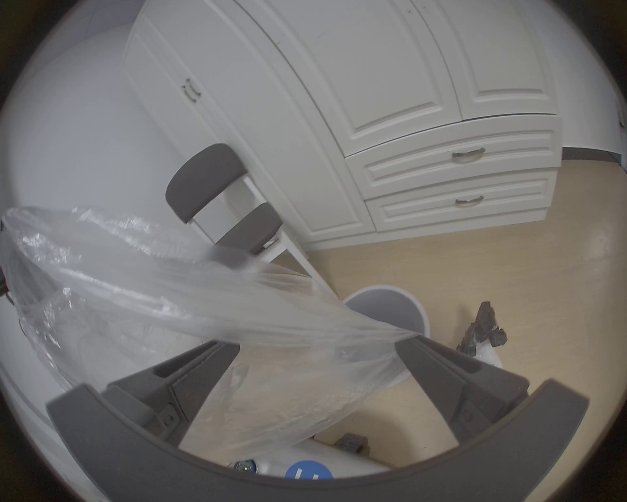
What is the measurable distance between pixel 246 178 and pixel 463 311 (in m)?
0.981

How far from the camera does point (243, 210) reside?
954 millimetres

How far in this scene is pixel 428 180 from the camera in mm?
477

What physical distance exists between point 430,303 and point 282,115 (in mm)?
816

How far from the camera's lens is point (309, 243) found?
100.6 cm

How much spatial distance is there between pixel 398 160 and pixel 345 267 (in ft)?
1.711

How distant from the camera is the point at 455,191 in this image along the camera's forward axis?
1.540ft

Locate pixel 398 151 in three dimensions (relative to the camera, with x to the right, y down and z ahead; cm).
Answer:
(26.9, -31.5, 45.1)

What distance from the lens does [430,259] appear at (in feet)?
1.945

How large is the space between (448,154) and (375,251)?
0.509 m

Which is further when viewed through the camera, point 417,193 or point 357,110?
point 417,193

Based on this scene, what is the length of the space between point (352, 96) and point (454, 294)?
69.7cm

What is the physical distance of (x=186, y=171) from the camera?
1.937 feet

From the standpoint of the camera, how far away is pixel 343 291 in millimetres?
730

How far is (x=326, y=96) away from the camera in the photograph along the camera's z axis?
15.80 inches

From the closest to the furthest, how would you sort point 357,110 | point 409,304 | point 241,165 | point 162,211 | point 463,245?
point 409,304 < point 357,110 < point 463,245 < point 241,165 < point 162,211

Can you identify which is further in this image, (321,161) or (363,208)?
(363,208)

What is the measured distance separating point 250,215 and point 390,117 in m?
0.628

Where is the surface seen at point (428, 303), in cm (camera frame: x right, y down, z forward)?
(39.1, 17.5, 49.3)

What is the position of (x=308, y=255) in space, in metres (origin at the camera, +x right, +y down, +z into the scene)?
(-0.029, 0.021, 1.055)

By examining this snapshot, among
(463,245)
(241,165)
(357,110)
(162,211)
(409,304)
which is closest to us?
(409,304)

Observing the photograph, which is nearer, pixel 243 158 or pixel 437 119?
pixel 437 119

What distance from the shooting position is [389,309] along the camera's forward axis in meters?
0.421
